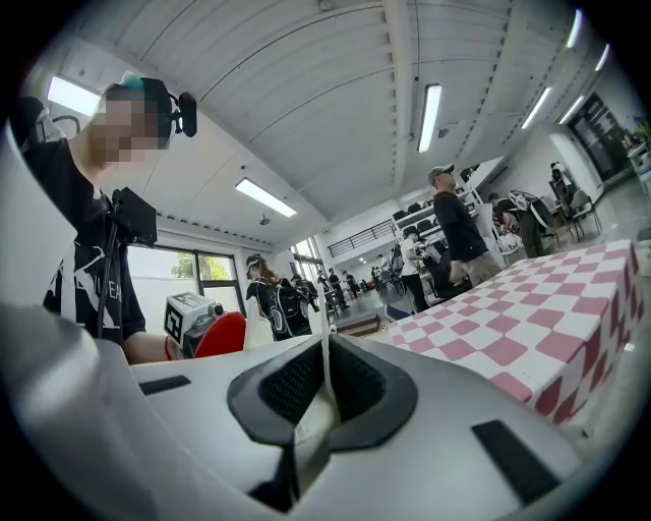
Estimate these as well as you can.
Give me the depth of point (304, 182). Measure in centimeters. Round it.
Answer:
Approximately 253 cm.
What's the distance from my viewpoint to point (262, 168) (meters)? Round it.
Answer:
Its depth is about 1.73 m.
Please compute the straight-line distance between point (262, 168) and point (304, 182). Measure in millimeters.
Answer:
~928 mm
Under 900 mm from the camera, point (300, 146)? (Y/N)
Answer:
N
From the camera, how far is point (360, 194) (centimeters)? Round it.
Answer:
Around 349 cm.
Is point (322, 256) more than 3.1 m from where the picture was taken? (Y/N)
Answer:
Y
